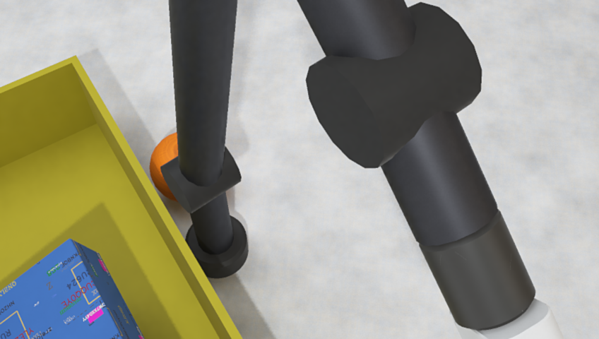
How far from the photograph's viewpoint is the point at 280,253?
2.651 ft

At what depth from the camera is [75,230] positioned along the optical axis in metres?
0.82

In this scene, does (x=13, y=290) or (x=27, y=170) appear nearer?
(x=13, y=290)

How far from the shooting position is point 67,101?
2.773ft

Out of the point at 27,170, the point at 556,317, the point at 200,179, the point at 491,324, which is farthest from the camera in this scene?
the point at 27,170

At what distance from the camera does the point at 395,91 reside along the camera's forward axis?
0.28m

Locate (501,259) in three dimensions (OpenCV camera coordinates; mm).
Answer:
(88, 39, 310)

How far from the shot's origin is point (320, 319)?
766 mm

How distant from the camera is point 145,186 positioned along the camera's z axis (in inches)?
28.21

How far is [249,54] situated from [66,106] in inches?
10.04

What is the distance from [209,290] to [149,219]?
202mm

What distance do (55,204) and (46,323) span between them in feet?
0.80

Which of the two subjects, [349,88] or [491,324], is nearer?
[349,88]

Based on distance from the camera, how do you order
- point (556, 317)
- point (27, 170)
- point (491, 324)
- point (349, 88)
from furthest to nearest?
point (27, 170)
point (556, 317)
point (491, 324)
point (349, 88)

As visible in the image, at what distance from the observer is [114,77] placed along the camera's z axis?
947 mm

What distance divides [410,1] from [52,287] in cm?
64.2

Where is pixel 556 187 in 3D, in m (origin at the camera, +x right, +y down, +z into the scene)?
(0.309, 0.022, 0.854)

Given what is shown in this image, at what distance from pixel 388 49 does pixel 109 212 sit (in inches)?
24.21

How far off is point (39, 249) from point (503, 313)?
62.9cm

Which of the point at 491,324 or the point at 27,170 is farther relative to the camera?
the point at 27,170

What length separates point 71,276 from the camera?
0.64 m

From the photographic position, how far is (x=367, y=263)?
0.80 meters

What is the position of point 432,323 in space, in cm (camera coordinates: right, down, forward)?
(14.3, 16.5, 76.4)
